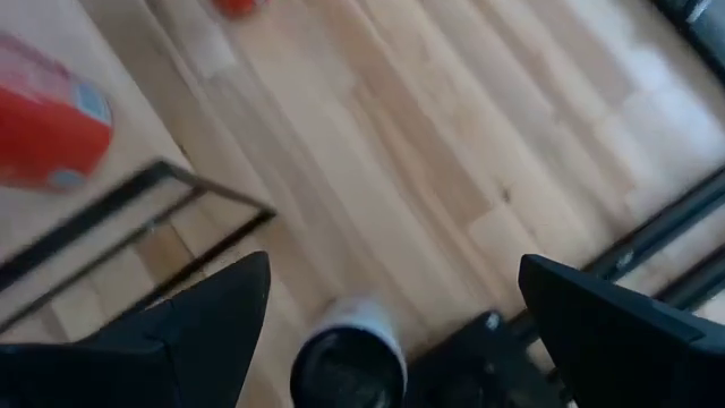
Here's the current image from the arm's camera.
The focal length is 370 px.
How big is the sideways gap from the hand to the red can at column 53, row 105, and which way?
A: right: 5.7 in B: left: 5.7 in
B
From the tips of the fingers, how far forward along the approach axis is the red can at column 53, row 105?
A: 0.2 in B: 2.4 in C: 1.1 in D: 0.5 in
B
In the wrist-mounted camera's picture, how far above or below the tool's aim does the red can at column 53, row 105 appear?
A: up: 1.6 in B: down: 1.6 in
A
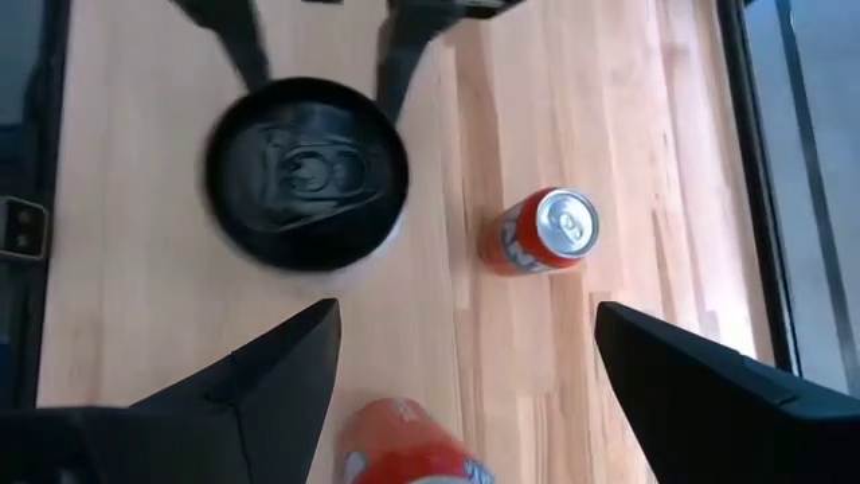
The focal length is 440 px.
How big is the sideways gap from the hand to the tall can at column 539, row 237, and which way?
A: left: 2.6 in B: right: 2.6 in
B
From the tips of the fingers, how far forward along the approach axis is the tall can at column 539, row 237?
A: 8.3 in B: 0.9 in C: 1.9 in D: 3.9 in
A
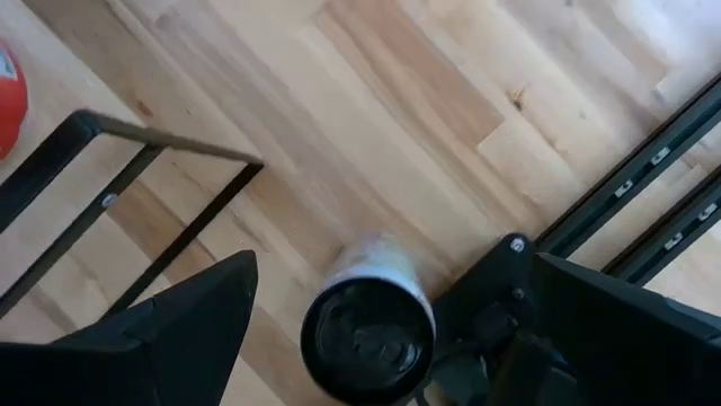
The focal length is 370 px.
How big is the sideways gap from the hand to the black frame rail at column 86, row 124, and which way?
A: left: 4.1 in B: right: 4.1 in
A
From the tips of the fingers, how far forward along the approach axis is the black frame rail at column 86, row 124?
1.1 in.
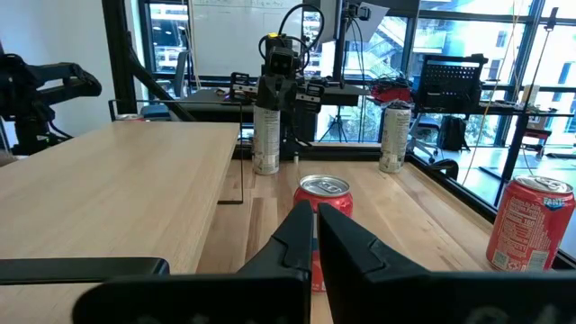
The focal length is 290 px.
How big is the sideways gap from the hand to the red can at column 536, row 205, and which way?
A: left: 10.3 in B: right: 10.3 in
B
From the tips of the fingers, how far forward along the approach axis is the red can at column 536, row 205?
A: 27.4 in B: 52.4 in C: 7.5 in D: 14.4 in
C
